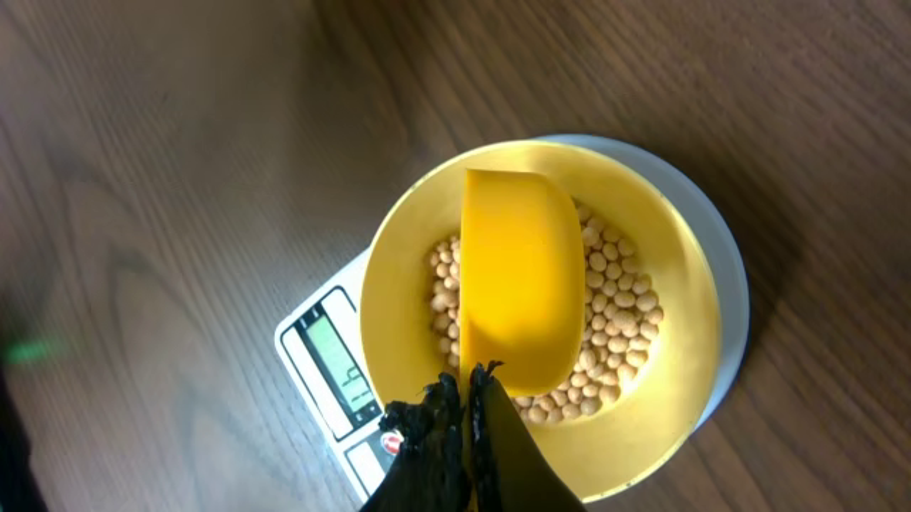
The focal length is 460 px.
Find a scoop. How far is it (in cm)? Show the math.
Position in the image: (520, 278)
Opposite edges: (522, 172), (522, 396)
Size in the image = 396 − 172 = 224 px
Physical size ≈ 6.1 cm
Distance from the camera = focal length × physical size ÷ size in the image = 460 × 6.1 ÷ 224 = 12.5 cm
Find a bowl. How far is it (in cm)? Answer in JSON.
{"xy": [400, 270], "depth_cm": 18.2}
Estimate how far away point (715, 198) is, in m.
0.208
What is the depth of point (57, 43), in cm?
34.5
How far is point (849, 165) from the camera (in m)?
0.193
